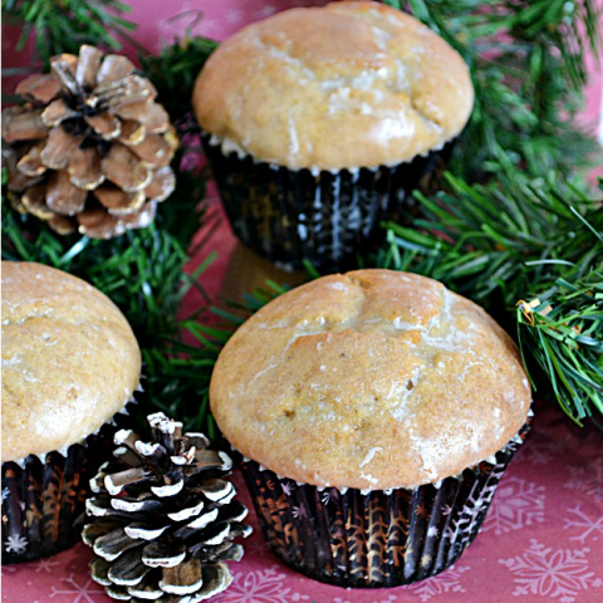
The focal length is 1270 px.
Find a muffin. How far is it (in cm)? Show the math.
Position in the image: (371, 423)
Edges: (368, 270), (373, 584)
Apparent size = sqrt((373 - 368)^2 + (584 - 270)^2) = 314 px
Physical size ≈ 7.3 cm
Distance from the camera = focal length * physical size / apparent size = 1270 * 7.3 / 314 = 29.5 cm
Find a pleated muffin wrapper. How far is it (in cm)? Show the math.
Position in the image: (374, 524)
Edges: (264, 534), (485, 514)
Apparent size = sqrt((485 - 264)^2 + (534 - 514)^2) = 222 px
Physical size ≈ 5.3 cm
Distance from the camera = focal length * physical size / apparent size = 1270 * 5.3 / 222 = 30.3 cm
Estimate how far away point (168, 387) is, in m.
0.345
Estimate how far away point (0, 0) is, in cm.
36.6
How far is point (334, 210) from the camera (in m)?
0.367
